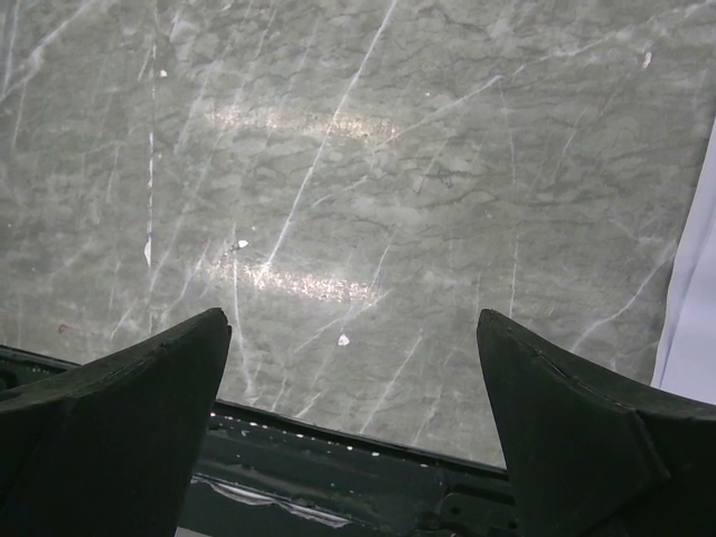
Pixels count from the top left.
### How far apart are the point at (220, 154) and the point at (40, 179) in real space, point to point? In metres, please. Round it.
0.18

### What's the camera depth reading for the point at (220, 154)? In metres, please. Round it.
0.33

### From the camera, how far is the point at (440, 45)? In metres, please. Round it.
0.28

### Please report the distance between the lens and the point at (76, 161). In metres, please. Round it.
0.36

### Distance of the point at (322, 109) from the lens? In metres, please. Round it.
0.31

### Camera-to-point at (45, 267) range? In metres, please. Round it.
0.39

